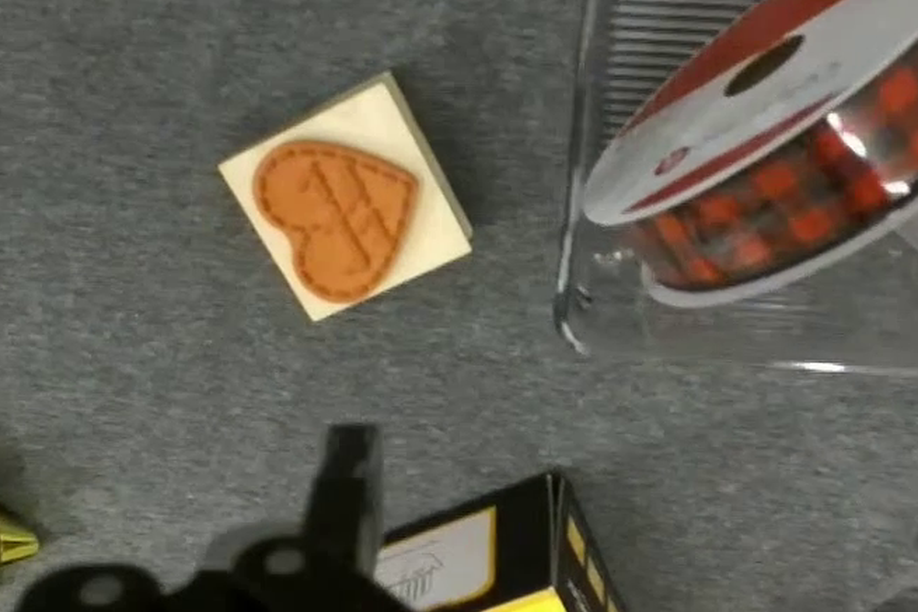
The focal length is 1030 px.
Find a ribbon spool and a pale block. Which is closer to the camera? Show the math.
Ribbon spool: pixel (796, 102), depth ≈ 18.7 cm
Pale block: pixel (428, 228), depth ≈ 27.9 cm
Depths: 18.7 < 27.9
Answer: ribbon spool
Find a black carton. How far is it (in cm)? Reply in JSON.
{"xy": [530, 563], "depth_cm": 28.9}
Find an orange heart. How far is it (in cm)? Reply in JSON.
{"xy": [334, 213], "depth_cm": 27.3}
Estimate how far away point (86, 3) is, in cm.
27.3
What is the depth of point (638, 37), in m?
0.272
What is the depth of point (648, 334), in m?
0.313
